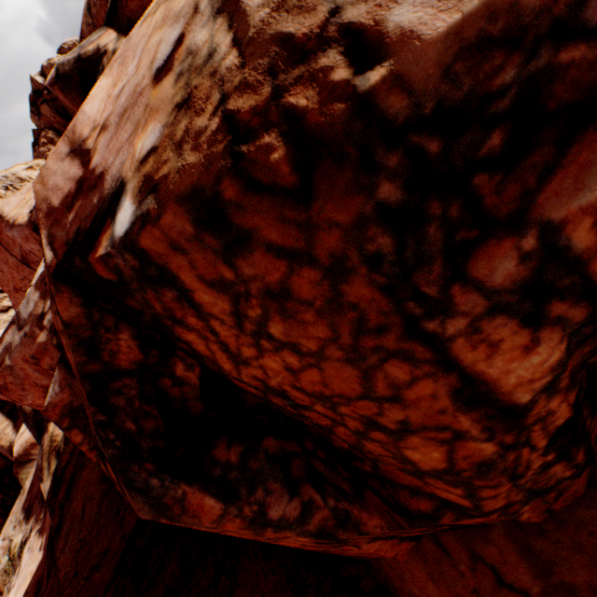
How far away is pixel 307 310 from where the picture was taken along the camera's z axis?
2521mm

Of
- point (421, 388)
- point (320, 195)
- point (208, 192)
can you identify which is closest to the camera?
point (320, 195)

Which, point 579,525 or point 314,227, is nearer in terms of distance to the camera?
point 314,227

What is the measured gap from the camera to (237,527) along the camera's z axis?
456 centimetres

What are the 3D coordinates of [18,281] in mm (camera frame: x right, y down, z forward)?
(-22303, -1373, 23750)

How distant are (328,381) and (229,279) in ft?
4.85

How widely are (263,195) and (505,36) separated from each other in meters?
1.76

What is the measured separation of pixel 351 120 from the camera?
195 centimetres

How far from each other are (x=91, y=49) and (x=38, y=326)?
11.4 meters

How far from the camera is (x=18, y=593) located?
11.9 metres

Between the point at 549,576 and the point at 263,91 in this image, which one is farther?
the point at 549,576

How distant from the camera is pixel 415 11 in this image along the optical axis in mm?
1906

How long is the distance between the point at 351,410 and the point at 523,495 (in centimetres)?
237

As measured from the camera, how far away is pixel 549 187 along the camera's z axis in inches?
81.0

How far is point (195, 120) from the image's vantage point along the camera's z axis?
8.39 ft

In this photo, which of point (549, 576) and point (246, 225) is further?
point (549, 576)

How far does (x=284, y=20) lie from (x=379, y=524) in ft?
18.7

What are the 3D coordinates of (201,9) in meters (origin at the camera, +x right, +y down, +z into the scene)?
(-0.99, -2.93, 3.03)

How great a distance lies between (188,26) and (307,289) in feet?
10.1

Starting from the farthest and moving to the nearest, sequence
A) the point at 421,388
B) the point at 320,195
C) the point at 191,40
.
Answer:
1. the point at 191,40
2. the point at 421,388
3. the point at 320,195

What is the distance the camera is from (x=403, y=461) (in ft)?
11.6

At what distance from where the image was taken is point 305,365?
311 cm

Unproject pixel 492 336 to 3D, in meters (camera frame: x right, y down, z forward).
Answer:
(1.58, 0.31, 2.43)
